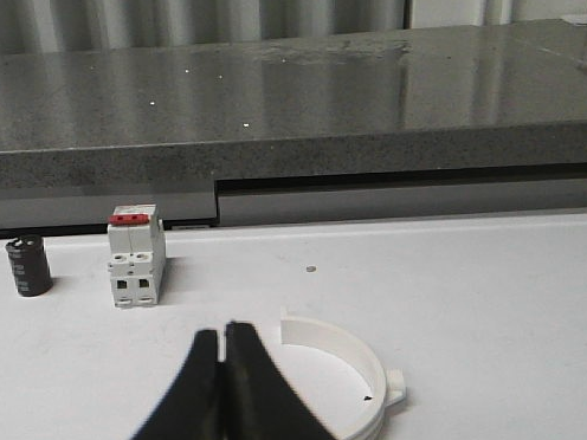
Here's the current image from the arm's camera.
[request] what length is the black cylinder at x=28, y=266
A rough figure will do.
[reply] 0.05 metres
